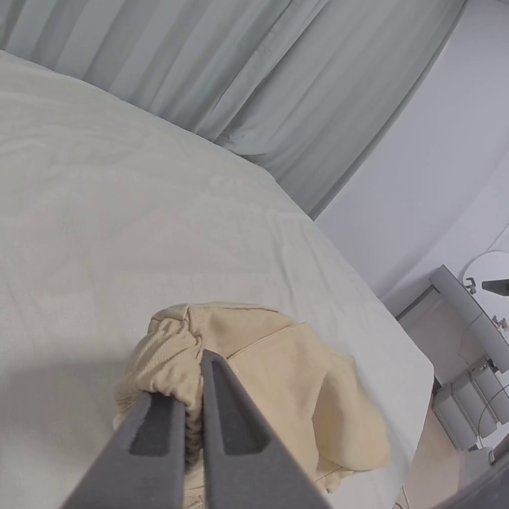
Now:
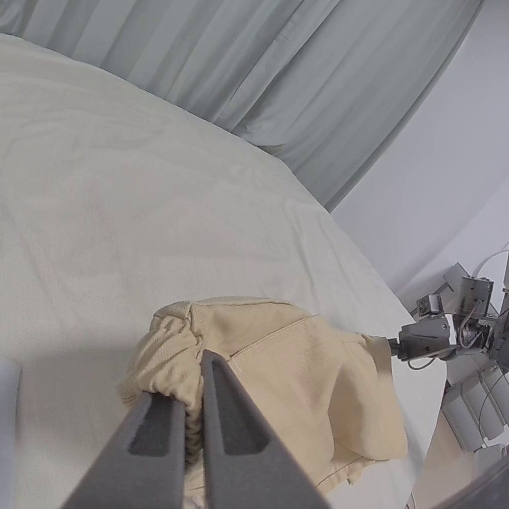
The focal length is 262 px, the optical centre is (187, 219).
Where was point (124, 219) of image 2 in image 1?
[98, 236]
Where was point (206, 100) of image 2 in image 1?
[189, 111]
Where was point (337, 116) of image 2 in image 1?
[319, 124]
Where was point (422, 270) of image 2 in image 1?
[407, 274]
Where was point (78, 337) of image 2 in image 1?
[51, 355]
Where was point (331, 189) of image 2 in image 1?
[314, 196]
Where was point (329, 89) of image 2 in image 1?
[310, 98]
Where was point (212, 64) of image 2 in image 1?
[194, 75]
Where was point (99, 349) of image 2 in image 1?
[71, 366]
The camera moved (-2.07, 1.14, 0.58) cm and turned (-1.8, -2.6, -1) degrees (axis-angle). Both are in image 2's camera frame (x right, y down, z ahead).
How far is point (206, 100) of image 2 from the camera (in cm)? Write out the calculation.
In image 1: (189, 111)
Lens distortion: too large to triangulate
Depth by eye ~ 125.9 cm
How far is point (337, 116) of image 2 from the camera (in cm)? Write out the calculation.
In image 1: (319, 124)
Lens distortion: too large to triangulate
Depth by eye ~ 146.6 cm
